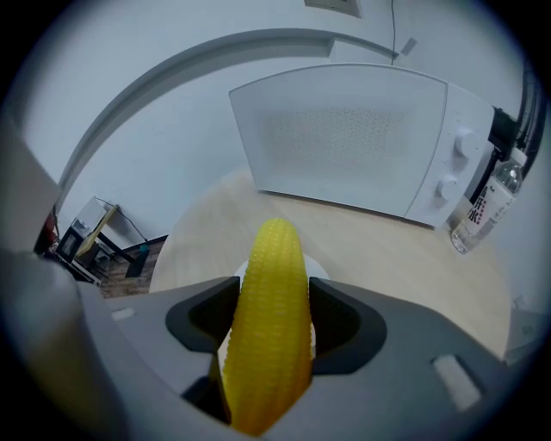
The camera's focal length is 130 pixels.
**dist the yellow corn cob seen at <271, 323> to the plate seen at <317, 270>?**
around 14 centimeters

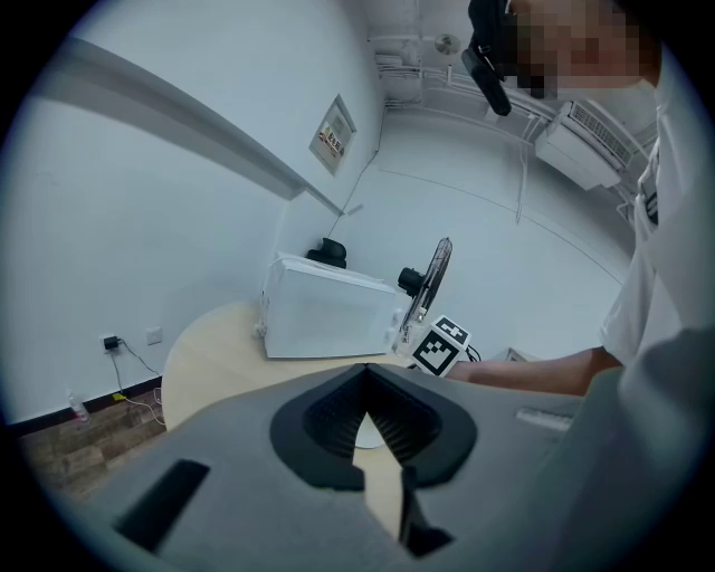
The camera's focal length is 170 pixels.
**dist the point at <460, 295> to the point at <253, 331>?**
around 173 centimeters

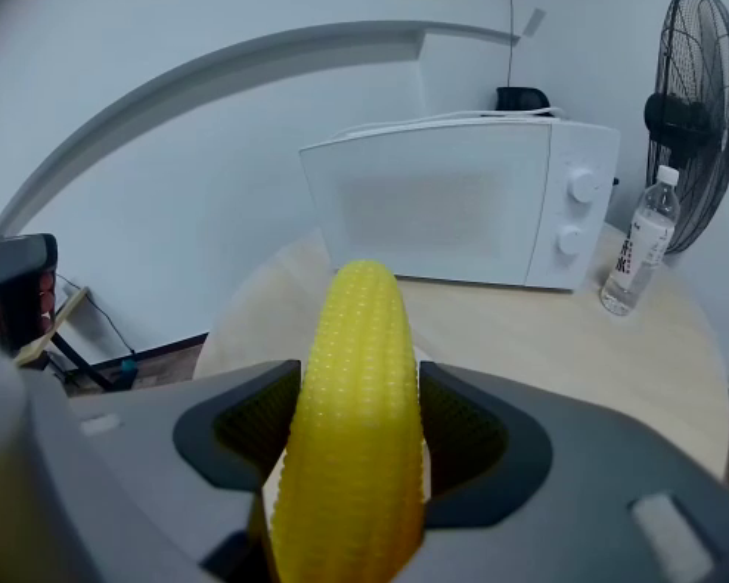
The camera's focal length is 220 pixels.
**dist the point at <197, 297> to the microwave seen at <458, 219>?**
around 154 centimeters

